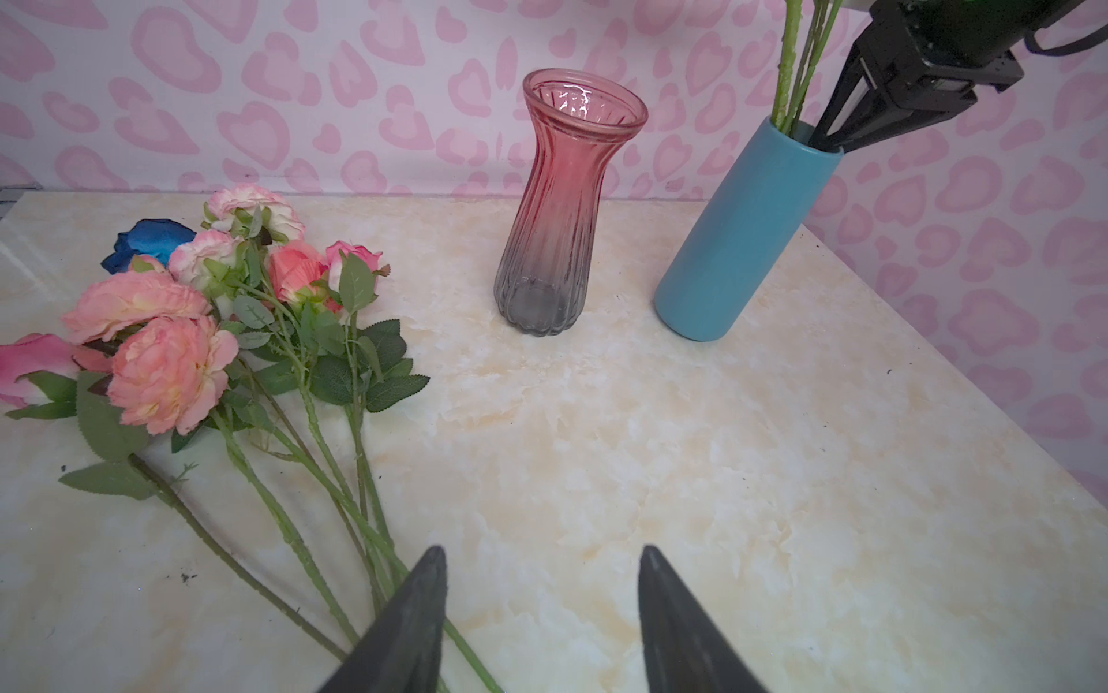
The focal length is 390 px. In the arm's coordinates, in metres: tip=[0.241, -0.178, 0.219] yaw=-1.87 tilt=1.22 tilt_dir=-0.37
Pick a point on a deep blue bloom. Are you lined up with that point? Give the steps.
Deep blue bloom: at (156, 237)
Going straight down, the gripper lands at: (470, 668)
Error right in the picture: about -0.311 m
Error up in the picture: about 0.275 m
Picture right, in the arm's axes = (cos(yaw), sin(yaw)) = (cos(-1.87), sin(-1.87)) = (-0.295, -0.956)
Picture up, in the arm's axes = (-sin(yaw), cos(yaw)) = (0.956, -0.295)
Move = error right * picture right + error up * picture up = -0.311 * (-0.295, -0.956) + 0.275 * (0.956, -0.295) = (0.355, 0.216) m
Target = tip + move = (0.241, -0.178) + (0.355, 0.216) = (0.596, 0.038) m
Length of the move = sqrt(0.355^2 + 0.216^2) = 0.416 m
Lined up (within 0.02 m)? 0.416 >= 0.02, so no
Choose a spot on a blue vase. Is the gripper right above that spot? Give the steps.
Blue vase: at (775, 181)
Going straight down, the gripper lands at: (470, 668)
Error right in the picture: about 0.215 m
Error up in the picture: about 0.301 m
Picture right, in the arm's axes = (cos(yaw), sin(yaw)) = (cos(-1.87), sin(-1.87)) = (-0.295, -0.956)
Picture up, in the arm's axes = (-sin(yaw), cos(yaw)) = (0.956, -0.295)
Move = error right * picture right + error up * picture up = 0.215 * (-0.295, -0.956) + 0.301 * (0.956, -0.295) = (0.224, -0.294) m
Target = tip + move = (0.241, -0.178) + (0.224, -0.294) = (0.465, -0.472) m
Length of the move = sqrt(0.224^2 + (-0.294)^2) = 0.370 m
Lined up (within 0.02 m)? 0.370 >= 0.02, so no
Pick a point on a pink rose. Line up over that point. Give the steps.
Pink rose: at (167, 386)
Going straight down, the gripper lands at: (470, 668)
Error right in the picture: about -0.206 m
Error up in the picture: about 0.122 m
Picture right, in the arm's axes = (cos(yaw), sin(yaw)) = (cos(-1.87), sin(-1.87)) = (-0.295, -0.956)
Picture up, in the arm's axes = (-sin(yaw), cos(yaw)) = (0.956, -0.295)
Move = error right * picture right + error up * picture up = -0.206 * (-0.295, -0.956) + 0.122 * (0.956, -0.295) = (0.177, 0.161) m
Target = tip + move = (0.241, -0.178) + (0.177, 0.161) = (0.418, -0.017) m
Length of the move = sqrt(0.177^2 + 0.161^2) = 0.239 m
Lined up before the move (within 0.02 m)? 0.239 >= 0.02, so no
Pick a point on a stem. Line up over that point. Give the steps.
Stem: at (163, 489)
Going straight down, the gripper lands at: (470, 668)
Error right in the picture: about -0.218 m
Error up in the picture: about 0.087 m
Picture right, in the arm's axes = (cos(yaw), sin(yaw)) = (cos(-1.87), sin(-1.87)) = (-0.295, -0.956)
Picture up, in the arm's axes = (-sin(yaw), cos(yaw)) = (0.956, -0.295)
Move = error right * picture right + error up * picture up = -0.218 * (-0.295, -0.956) + 0.087 * (0.956, -0.295) = (0.147, 0.183) m
Target = tip + move = (0.241, -0.178) + (0.147, 0.183) = (0.388, 0.005) m
Length of the move = sqrt(0.147^2 + 0.183^2) = 0.235 m
Lined up before the move (within 0.02 m)? 0.235 >= 0.02, so no
